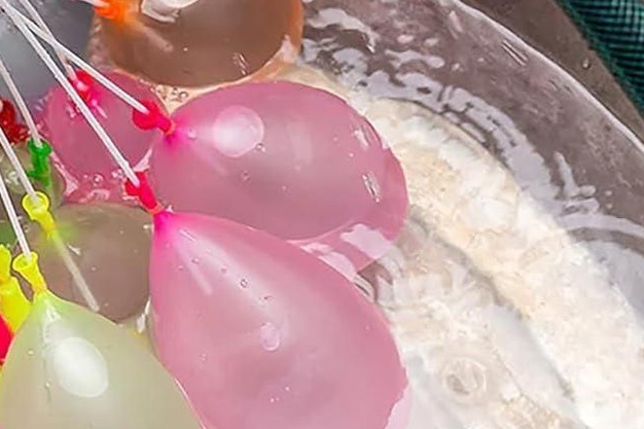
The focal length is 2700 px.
Along the camera's viewing axis, the brown water balloon seen at 200,11 is 96.3 centimetres out.
In the real scene, the yellow water balloon seen at 98,427 and the brown water balloon seen at 200,11 are separated by 18.1 centimetres, point to point.
